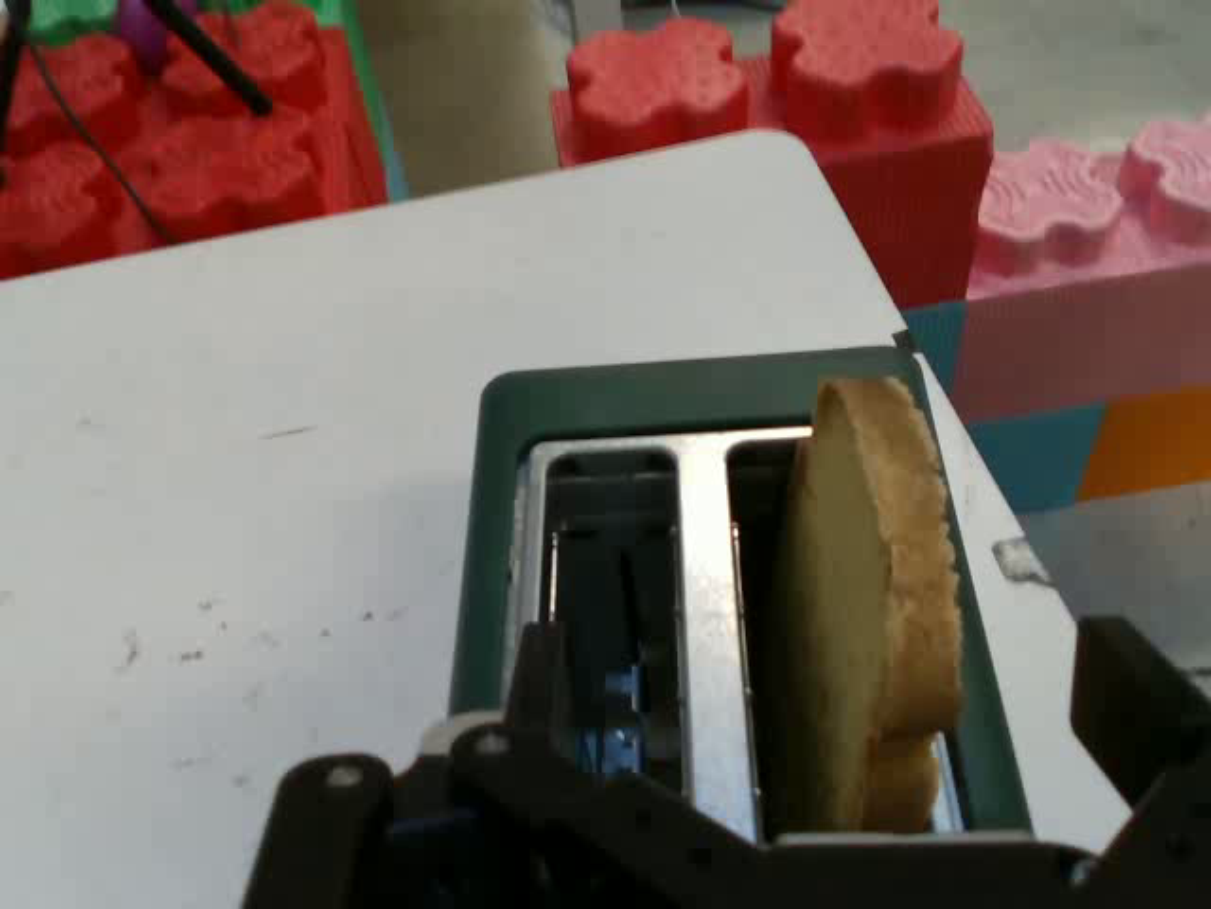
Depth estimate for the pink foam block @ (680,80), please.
80.5 centimetres

